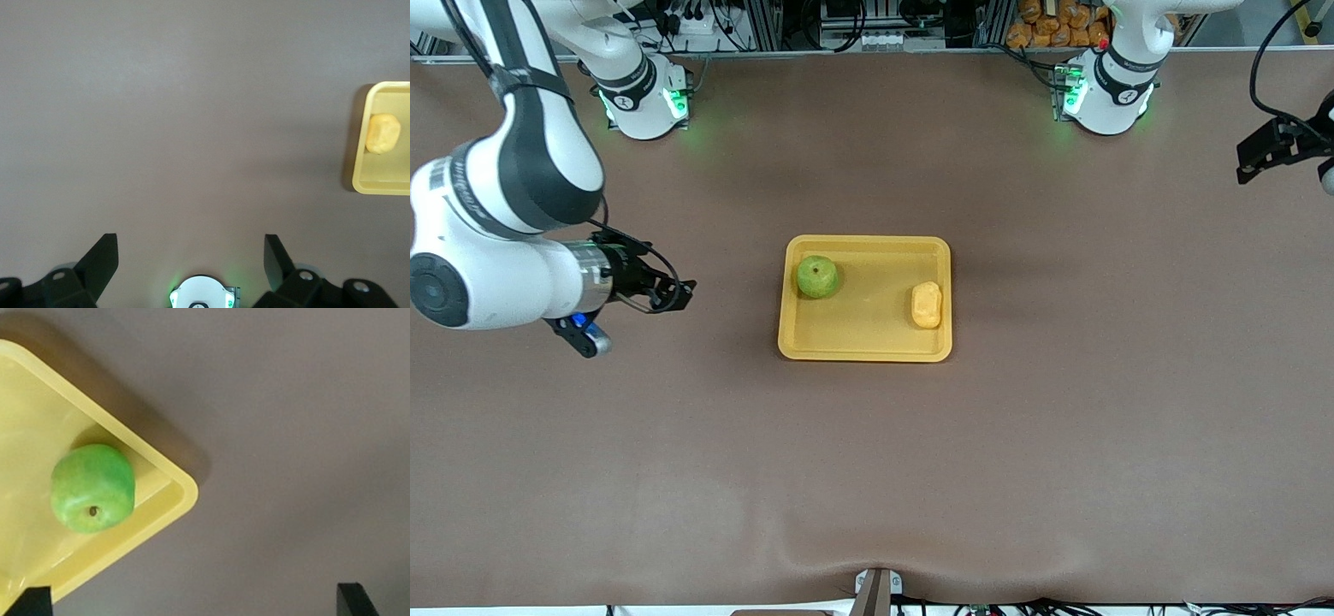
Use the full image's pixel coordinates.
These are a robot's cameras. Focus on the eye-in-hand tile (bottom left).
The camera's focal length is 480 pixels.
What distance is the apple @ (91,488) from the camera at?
43.0 cm

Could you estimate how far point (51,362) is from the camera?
42.0 cm

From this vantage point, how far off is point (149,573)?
63.1 cm

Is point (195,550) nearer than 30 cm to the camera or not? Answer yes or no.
No

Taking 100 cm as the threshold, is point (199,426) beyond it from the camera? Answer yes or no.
No

